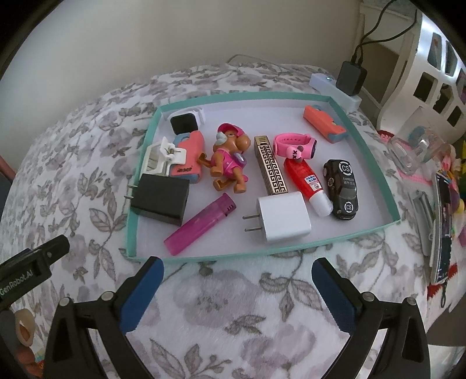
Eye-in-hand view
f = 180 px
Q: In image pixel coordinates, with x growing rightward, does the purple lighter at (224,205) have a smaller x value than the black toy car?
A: yes
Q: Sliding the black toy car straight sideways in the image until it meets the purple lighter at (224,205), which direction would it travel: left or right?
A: left
